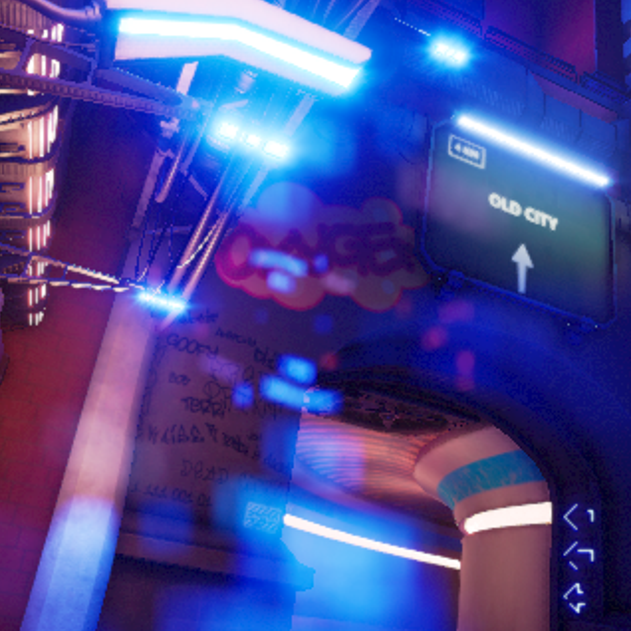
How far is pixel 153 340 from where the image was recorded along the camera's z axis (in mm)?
14438

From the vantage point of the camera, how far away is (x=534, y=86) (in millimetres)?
27466

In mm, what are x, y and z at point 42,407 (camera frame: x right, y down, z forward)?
(-7200, 2431, 16321)

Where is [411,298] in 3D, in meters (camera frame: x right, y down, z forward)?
(2.89, -0.50, 19.65)

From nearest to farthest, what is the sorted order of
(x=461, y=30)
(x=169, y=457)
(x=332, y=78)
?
(x=332, y=78) < (x=169, y=457) < (x=461, y=30)

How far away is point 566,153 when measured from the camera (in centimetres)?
2786

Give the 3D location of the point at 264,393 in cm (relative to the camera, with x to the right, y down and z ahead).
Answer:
(-139, 209, 1677)

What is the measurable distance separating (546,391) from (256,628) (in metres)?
13.9

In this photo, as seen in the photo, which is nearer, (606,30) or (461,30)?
(461,30)

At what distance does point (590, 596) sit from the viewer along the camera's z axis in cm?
2297

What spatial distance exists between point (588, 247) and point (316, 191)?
1004 cm

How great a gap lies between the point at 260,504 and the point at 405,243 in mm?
9301

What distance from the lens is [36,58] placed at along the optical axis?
24.4ft

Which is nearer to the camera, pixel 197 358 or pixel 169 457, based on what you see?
pixel 169 457

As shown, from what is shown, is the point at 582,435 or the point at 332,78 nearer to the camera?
the point at 332,78

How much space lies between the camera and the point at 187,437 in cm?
1560

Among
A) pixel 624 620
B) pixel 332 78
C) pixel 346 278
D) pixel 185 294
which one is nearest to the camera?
pixel 332 78

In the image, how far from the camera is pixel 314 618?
51.2m

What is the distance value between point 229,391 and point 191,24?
1386 cm

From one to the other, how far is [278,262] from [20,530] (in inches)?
380

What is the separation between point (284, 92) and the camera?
8.10m

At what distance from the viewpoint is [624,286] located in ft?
77.5

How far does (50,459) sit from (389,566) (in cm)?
5076
